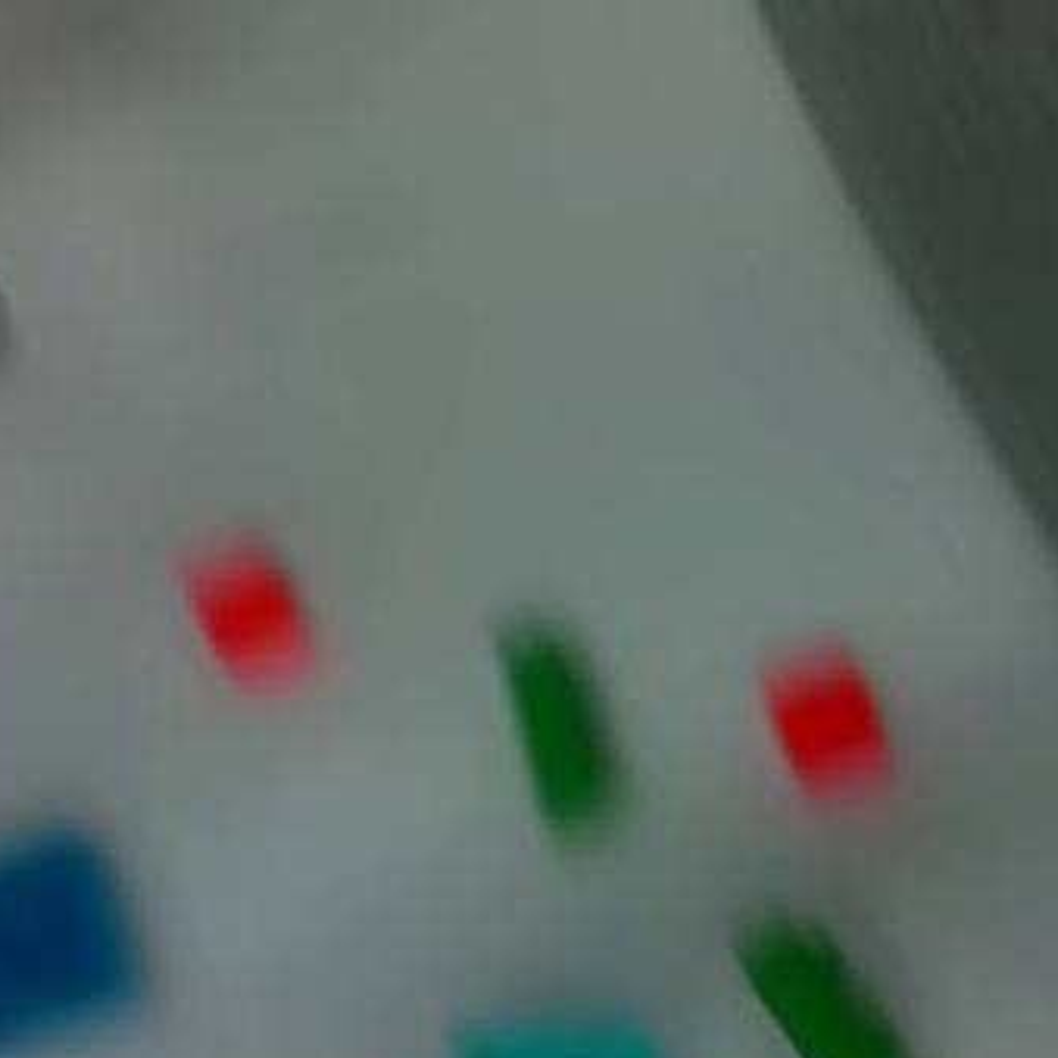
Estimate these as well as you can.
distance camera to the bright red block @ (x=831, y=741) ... 12.4 inches.
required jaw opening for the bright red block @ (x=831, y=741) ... 0.7 inches.
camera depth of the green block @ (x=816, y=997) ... 11.5 inches.
